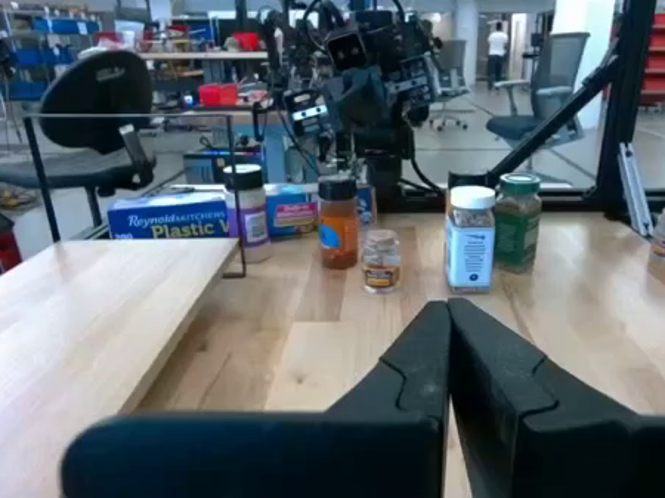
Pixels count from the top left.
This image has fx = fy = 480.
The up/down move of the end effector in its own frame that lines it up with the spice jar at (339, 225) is 12.0 cm down.
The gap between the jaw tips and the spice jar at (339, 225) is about 44.7 cm.
